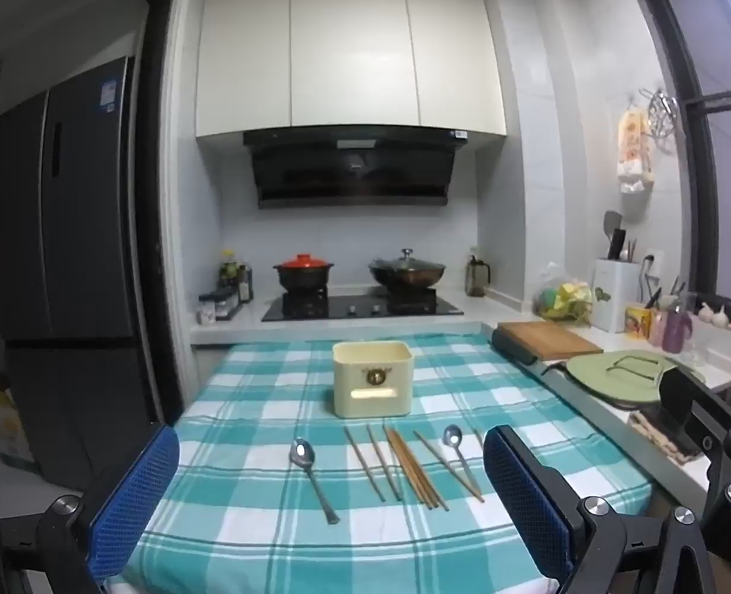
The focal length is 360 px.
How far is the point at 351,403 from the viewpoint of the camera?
0.702 m

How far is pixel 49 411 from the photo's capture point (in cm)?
107.0

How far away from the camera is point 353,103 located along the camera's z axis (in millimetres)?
1257

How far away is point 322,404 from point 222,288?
90.2cm

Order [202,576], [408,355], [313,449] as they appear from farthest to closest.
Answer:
[408,355] → [313,449] → [202,576]

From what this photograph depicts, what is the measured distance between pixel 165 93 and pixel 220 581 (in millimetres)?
1281

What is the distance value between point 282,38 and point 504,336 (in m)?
1.382

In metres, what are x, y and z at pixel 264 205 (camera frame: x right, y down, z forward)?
(-0.453, -0.424, 1.580)

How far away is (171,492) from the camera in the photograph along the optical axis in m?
0.438

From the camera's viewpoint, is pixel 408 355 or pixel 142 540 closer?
pixel 142 540

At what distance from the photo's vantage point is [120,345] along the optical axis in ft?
3.501

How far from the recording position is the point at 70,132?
910 millimetres

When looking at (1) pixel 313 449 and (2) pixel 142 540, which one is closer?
(2) pixel 142 540

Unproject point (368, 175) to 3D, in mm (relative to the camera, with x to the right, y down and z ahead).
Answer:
(19, -533, 1535)

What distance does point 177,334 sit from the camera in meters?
1.079

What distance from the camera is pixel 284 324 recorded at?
1.224 m

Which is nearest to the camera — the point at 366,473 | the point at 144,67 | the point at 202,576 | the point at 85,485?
the point at 202,576

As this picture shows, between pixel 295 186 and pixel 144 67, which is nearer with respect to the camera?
pixel 144 67

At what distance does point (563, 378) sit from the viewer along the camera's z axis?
0.727 m

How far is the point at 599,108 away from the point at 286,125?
122.6 centimetres

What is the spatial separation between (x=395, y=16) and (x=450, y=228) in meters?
1.048

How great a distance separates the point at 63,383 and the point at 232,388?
2.984 feet

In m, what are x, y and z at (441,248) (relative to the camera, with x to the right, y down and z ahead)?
(0.380, -0.243, 1.773)
